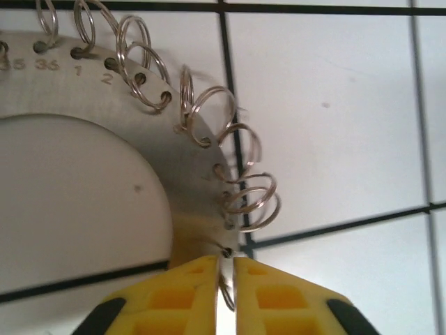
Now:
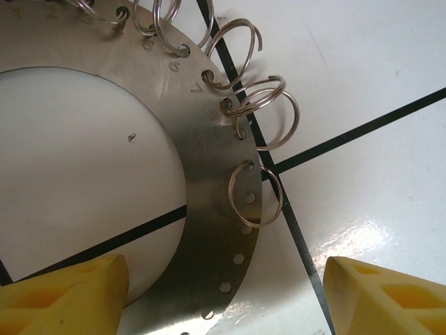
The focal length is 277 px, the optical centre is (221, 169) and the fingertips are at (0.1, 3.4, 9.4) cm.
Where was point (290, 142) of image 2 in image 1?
[270, 226]
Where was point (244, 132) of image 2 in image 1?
[232, 221]
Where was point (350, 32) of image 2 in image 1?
[339, 149]
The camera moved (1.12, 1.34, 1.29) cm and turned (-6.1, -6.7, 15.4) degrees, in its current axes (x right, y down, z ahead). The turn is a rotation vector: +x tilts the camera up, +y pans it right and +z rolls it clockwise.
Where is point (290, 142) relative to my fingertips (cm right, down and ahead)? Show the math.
Same point in image 1: (270, 226)
Lens distortion: small
Without the rotation = (270, 226) rotated by (6.1, 6.7, -15.4) degrees = (313, 178)
Shift in y = 178 - 142 = 36 px
Pixels from centre = 178 - 169 = 9 px
Depth = (focal length · move down - pixels from centre · move ahead) / shift = (277 · 1.34 - 9 · 1.29) / 36 = (371.18 - 11.61) / 36 = 359.57 / 36 = 10.0 cm
Right of the camera = (x - centre x) · depth / focal length = (290 - 221) · 10.0 / 277 = 2.5 cm
Down from the camera = (y - centre y) · depth / focal length = (142 - 169) · 10.0 / 277 = -1.0 cm
Offset = (right, down, depth) - fingertips = (2.5, -1.0, 10.0) - (0.1, 3.4, 9.4) = (2.4, -4.4, 0.6) cm
Between the fingers? no
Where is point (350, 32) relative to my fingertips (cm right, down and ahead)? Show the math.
Same point in image 1: (339, 149)
Lens distortion: small
Without the rotation = (339, 149) rotated by (6.1, 6.7, -15.4) degrees = (367, 79)
Shift in y = 79 - 32 = 47 px
Pixels from centre = 79 - 169 = -90 px
Depth = (focal length · move down - pixels from centre · move ahead) / shift = (277 · 1.34 - (-90) · 1.29) / 47 = (371.18 - (-116.1)) / 47 = 487.28 / 47 = 10.4 cm
Right of the camera = (x - centre x) · depth / focal length = (350 - 221) · 10.4 / 277 = 4.8 cm
Down from the camera = (y - centre y) · depth / focal length = (32 - 169) · 10.4 / 277 = -5.1 cm
Offset = (right, down, depth) - fingertips = (4.8, -5.1, 10.4) - (0.1, 3.4, 9.4) = (4.7, -8.5, 1.0) cm
Between the fingers? no
